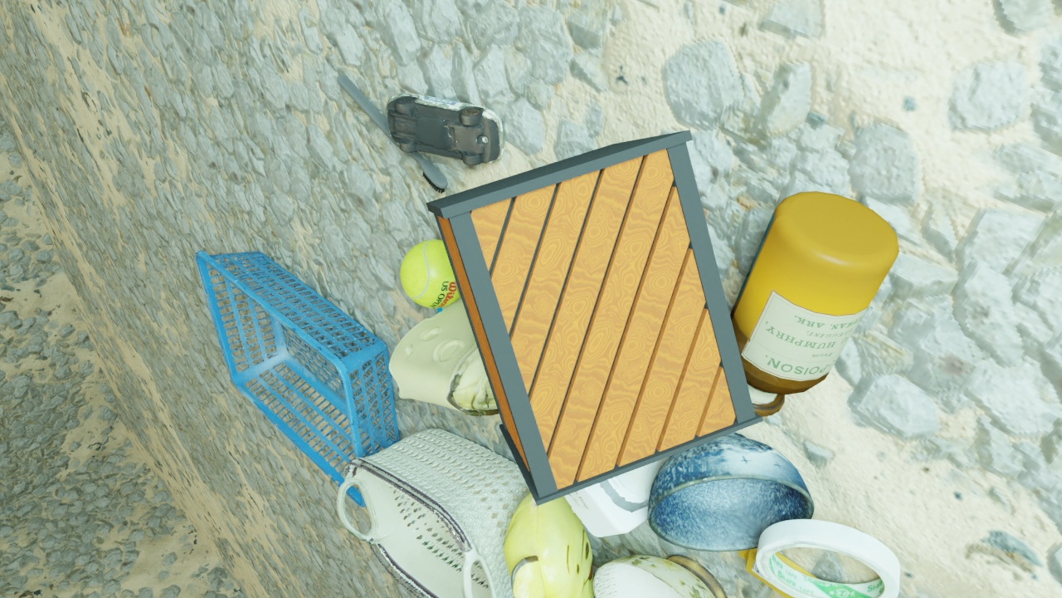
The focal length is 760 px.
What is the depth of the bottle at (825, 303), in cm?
46.0
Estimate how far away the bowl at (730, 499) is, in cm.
55.5
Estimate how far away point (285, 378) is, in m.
1.012
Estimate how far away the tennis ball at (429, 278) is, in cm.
72.9
